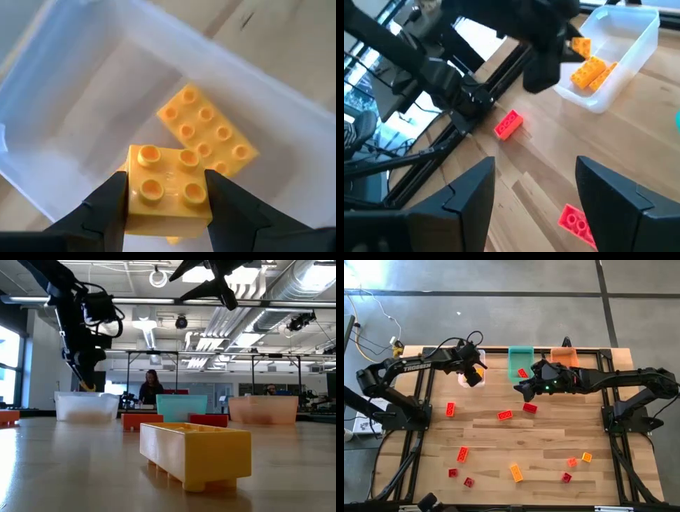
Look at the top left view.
> Find the distance between the longer yellow block at x=207, y=132 and the camera.
16.3 centimetres
> Can you tell whether the small yellow block at x=165, y=189 is broader than 1 centimetre? Answer yes or no.
Yes
> Guess how far the small yellow block at x=165, y=189 is from the lens.
9.2 centimetres
